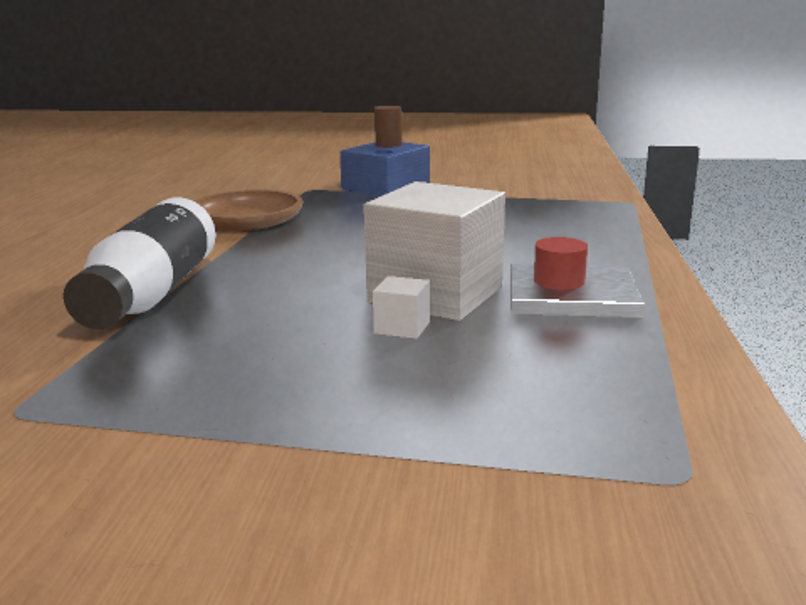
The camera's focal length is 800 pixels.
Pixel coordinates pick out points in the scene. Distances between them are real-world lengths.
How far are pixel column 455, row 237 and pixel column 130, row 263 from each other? 0.17m
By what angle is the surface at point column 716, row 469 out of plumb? 90 deg
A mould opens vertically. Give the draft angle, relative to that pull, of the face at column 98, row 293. 0 deg
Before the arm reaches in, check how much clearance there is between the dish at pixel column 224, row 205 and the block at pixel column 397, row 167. 0.07m
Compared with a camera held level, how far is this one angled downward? 22 deg
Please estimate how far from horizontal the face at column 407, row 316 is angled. 90 deg
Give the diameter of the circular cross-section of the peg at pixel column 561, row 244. 0.03m
